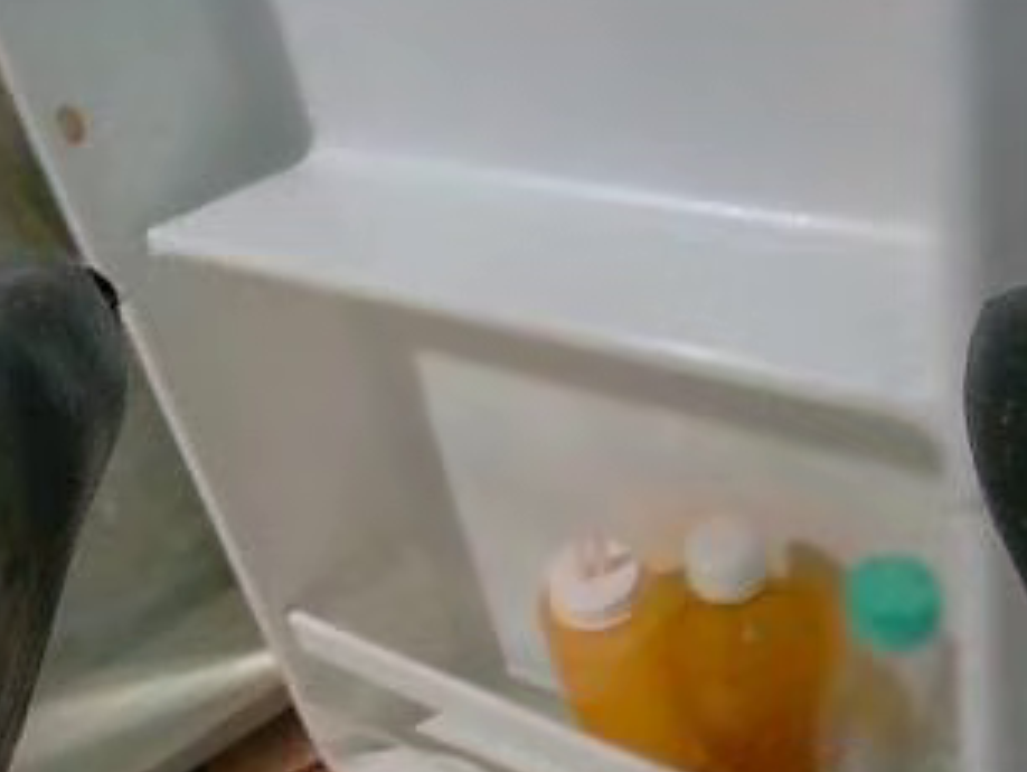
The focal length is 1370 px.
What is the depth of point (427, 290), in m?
0.457
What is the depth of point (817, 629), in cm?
50.8
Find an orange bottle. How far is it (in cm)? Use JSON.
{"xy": [612, 609], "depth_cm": 53.6}
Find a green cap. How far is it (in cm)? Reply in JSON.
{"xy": [894, 599], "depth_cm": 44.9}
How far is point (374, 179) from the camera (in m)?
0.519
